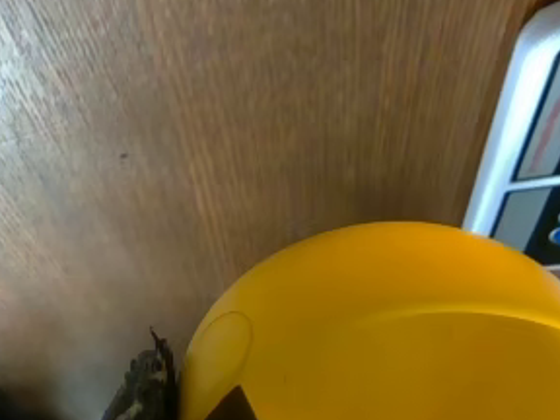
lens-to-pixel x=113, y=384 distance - 14.6 in
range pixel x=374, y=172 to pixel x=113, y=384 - 8.6 in
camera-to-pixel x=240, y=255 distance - 10.8 in
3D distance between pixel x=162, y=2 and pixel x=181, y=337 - 8.5 in
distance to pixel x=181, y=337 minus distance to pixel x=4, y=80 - 6.7 in
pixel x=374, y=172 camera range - 9.6 in
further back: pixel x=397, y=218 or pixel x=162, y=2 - pixel x=397, y=218
